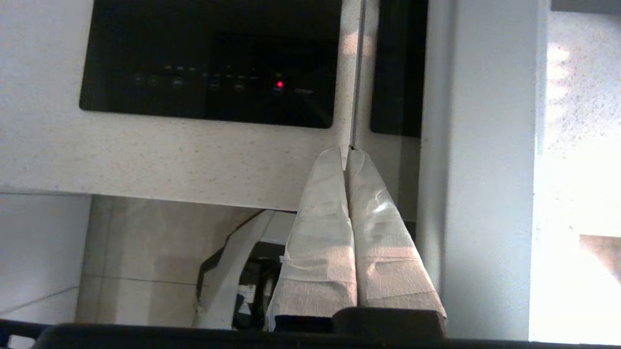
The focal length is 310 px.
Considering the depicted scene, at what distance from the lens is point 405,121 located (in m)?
0.36

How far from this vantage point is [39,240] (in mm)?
1029

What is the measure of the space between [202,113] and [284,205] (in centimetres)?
14.6

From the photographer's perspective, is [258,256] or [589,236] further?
[258,256]

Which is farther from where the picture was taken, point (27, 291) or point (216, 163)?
point (27, 291)

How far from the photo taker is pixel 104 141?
374mm

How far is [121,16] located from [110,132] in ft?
0.48

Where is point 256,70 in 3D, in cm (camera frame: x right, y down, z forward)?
(-6.4, -12.4, 37.1)

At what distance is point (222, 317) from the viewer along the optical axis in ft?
3.25

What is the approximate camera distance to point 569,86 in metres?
0.37

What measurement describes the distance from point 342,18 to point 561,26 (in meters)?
0.27

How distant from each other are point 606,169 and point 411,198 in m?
0.23

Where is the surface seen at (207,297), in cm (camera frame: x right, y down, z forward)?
(-33.5, 40.0, 100.9)

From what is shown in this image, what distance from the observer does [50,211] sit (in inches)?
41.83

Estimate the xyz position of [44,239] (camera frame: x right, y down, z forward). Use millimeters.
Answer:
(-904, 222, 1050)

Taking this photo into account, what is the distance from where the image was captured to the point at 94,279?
1.28 metres

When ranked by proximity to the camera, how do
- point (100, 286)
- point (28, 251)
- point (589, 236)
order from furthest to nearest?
point (100, 286) > point (28, 251) > point (589, 236)

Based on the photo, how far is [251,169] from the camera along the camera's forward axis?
36.4 centimetres

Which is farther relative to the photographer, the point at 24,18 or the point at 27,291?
the point at 27,291

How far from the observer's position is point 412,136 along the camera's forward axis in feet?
1.19

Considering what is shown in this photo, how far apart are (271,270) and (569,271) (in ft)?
2.64

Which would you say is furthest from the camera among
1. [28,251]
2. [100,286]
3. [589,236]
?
[100,286]

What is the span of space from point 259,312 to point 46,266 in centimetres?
75.9
